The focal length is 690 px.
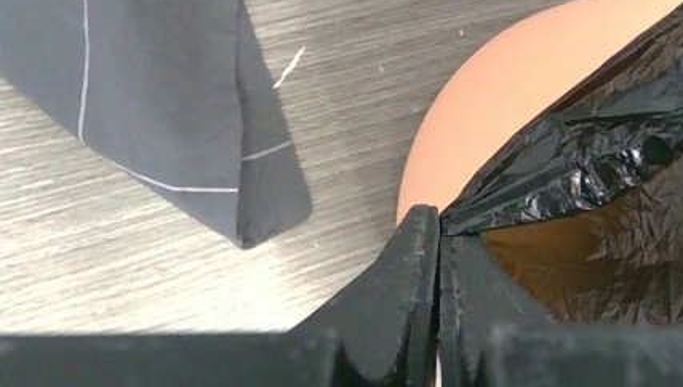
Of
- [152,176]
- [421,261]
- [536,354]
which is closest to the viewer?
[536,354]

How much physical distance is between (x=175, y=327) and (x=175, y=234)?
41mm

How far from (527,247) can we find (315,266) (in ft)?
0.675

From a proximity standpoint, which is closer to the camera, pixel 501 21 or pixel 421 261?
pixel 421 261

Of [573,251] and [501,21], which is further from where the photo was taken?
[501,21]

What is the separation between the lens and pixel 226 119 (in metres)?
0.283

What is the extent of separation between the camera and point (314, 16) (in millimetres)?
305

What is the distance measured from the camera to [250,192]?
30.8 cm

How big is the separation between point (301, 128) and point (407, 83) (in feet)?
0.174

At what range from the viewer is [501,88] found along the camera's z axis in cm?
31.5

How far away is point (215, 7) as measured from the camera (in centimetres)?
28.5

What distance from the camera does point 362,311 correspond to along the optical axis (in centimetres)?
8.9

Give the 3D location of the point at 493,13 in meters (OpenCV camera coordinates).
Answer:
(0.073, -0.087, 0.321)

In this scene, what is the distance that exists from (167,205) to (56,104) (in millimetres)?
59

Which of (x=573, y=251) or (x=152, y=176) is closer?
(x=573, y=251)

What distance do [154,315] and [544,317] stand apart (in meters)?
0.258

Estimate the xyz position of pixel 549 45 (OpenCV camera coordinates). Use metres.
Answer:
(0.100, -0.071, 0.319)

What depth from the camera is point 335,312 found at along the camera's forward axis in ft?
0.299

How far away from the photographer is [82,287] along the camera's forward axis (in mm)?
308

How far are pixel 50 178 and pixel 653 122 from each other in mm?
248

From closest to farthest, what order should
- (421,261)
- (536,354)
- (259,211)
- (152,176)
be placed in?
(536,354) < (421,261) < (152,176) < (259,211)

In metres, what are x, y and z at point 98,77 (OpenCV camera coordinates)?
(-0.090, -0.044, 0.272)

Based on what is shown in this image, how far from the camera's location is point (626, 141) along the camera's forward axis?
11.9 cm
